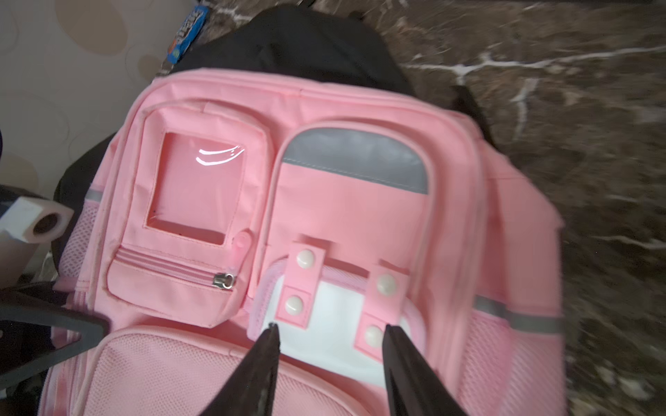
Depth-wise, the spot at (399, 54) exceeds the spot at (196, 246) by 4.9 inches.
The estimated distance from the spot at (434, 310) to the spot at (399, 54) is 11.7 inches.
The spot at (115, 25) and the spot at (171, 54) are 4.8 inches apart.
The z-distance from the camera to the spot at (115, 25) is 19.4 inches.
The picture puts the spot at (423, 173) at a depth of 6.2 inches.
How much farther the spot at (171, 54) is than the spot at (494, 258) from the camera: 13.8 inches.
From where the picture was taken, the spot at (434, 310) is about 6.0 inches away.
